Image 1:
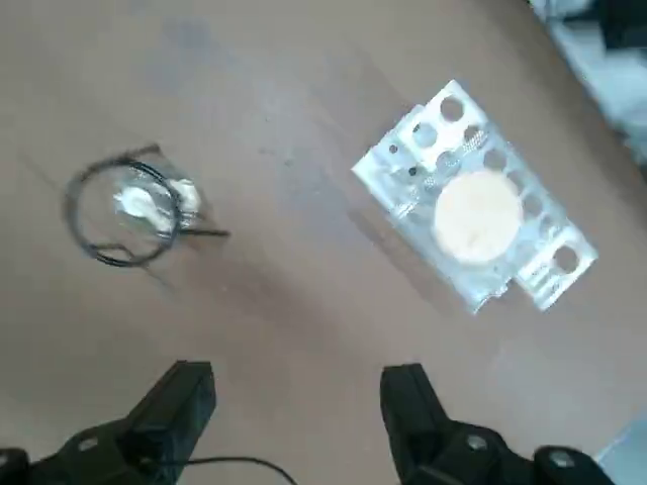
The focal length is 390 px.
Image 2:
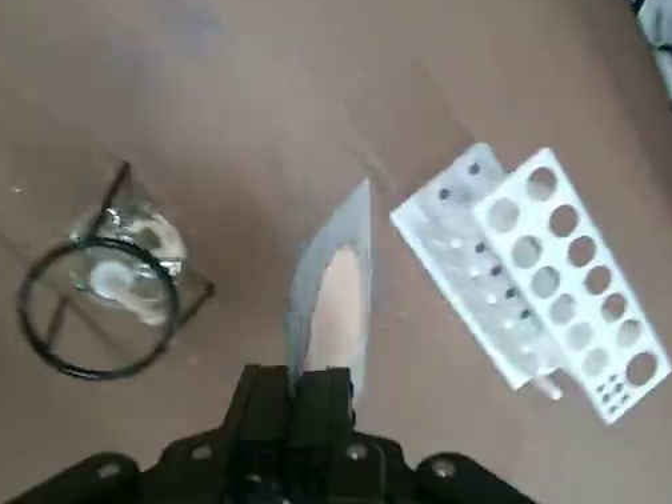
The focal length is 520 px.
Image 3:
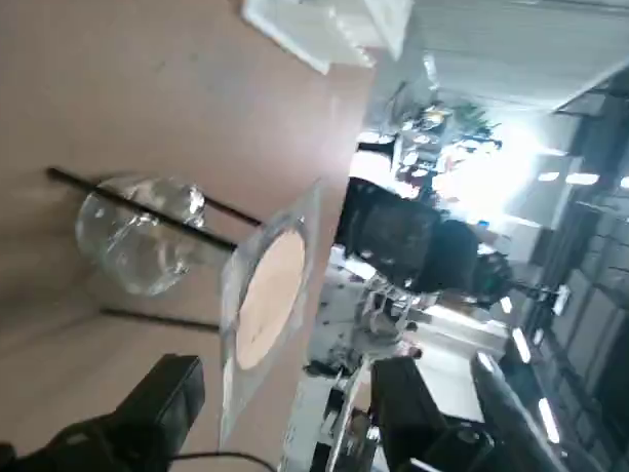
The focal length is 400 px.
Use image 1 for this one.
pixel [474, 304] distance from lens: 47 centimetres.
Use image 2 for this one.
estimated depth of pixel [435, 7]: 39 centimetres.
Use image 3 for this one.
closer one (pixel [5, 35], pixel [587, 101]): Pixel [5, 35].
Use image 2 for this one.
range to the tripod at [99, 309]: 40 centimetres.
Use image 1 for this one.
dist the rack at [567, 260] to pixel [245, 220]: 33 centimetres.
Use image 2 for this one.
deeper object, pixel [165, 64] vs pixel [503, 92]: Pixel [503, 92].
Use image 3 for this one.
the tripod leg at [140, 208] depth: 21 centimetres.
